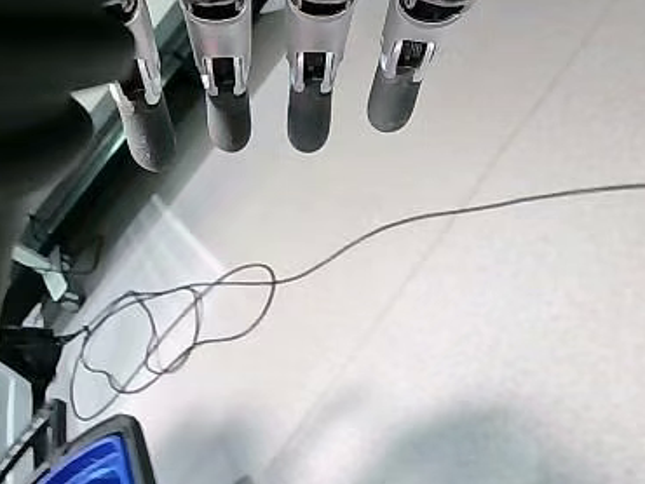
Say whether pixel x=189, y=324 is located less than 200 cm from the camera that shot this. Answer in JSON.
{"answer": true}

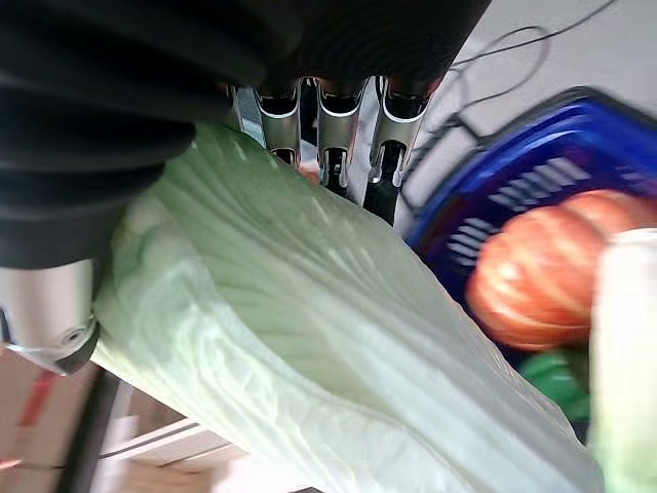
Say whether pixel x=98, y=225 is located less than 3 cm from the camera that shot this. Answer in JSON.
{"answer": false}

